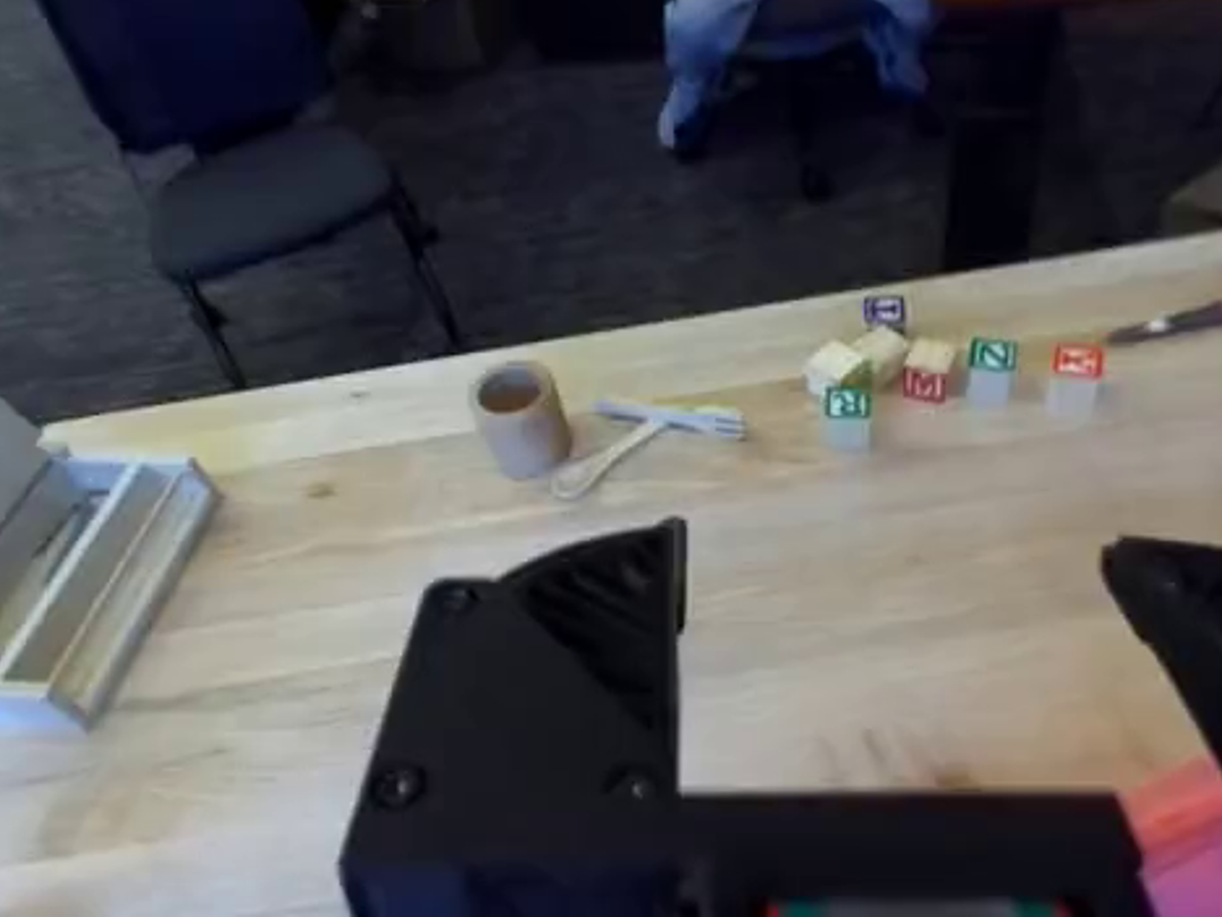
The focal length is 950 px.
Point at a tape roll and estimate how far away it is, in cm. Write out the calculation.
Pixel: (523, 429)
Edges: (504, 367), (537, 474)
Apparent span = sqrt((537 - 504)**2 + (474 - 367)**2) = 112 px
Real span ~ 7.7 cm
Depth = focal length * real span / apparent span = 950 * 7.7 / 112 = 65.3 cm
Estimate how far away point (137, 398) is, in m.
2.199
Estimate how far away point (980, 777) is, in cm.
48.1
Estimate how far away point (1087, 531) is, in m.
0.572
